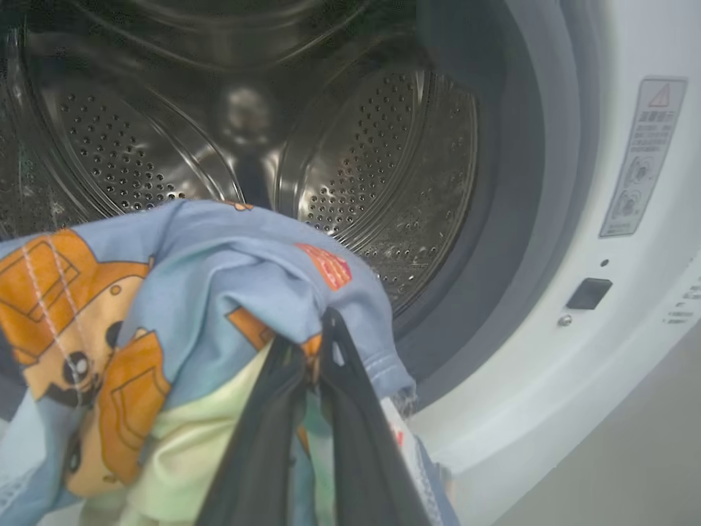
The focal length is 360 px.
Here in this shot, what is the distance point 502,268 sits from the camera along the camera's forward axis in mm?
199

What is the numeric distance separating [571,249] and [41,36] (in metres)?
0.47

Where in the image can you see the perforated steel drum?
[147, 145]

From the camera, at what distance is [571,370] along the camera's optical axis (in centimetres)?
25.4

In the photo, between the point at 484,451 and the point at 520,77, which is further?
the point at 484,451

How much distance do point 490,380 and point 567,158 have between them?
0.504ft

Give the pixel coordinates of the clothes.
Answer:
(184,277)

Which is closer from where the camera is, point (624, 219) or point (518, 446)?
point (624, 219)

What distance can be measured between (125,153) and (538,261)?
0.42 m

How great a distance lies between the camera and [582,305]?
9.02 inches

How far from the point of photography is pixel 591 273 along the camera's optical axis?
0.22 m

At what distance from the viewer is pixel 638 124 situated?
16.3 centimetres

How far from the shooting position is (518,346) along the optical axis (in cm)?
23.9

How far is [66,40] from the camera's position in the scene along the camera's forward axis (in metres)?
0.31

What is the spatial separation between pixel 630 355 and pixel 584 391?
4.0cm

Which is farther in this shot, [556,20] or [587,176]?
[587,176]

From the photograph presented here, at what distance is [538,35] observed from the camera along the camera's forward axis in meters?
0.13

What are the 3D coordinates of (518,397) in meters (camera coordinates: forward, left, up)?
(0.267, -0.119, -0.096)

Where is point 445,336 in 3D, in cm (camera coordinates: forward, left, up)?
(23.3, -5.9, -4.6)
